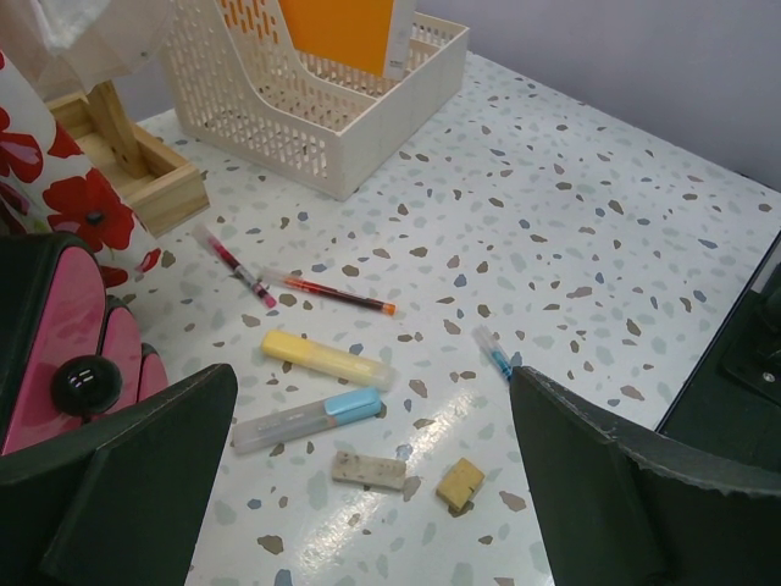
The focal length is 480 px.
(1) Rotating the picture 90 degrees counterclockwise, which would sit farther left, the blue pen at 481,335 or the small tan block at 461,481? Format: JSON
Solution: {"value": "the blue pen"}
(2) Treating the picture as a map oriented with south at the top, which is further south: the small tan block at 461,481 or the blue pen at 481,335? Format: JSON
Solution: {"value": "the blue pen"}
